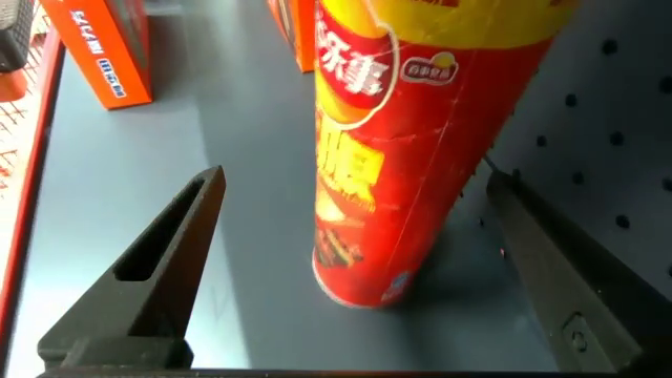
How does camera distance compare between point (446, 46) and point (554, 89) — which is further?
point (554, 89)

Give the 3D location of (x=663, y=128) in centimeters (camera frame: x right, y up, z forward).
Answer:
(11.8, 2.1, 12.3)

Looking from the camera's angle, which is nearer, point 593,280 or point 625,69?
point 593,280

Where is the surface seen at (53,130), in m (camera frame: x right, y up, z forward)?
(-0.244, 0.049, 0.294)

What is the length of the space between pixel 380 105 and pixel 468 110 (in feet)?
0.077

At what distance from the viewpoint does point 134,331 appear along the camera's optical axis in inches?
2.57

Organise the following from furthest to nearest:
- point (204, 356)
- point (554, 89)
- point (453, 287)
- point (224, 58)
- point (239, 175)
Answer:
point (224, 58) → point (239, 175) → point (453, 287) → point (204, 356) → point (554, 89)

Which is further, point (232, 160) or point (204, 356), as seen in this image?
point (232, 160)

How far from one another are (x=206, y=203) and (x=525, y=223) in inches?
3.71

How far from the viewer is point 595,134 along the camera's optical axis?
0.482ft

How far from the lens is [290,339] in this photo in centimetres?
21.1

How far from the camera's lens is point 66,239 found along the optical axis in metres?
0.237

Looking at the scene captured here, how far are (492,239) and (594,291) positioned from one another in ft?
0.583

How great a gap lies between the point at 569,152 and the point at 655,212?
4.2 centimetres

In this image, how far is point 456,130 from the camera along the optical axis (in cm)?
9.7

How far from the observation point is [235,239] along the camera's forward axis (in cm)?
24.8

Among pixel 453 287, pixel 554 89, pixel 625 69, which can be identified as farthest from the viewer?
pixel 453 287

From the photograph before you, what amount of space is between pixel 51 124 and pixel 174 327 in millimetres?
316

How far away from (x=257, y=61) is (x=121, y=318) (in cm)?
35.0

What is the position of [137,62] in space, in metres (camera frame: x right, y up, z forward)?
(-0.171, 0.108, 0.294)

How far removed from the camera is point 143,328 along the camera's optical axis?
0.224 feet

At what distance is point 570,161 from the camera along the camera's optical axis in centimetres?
16.2

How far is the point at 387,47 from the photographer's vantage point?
80 mm
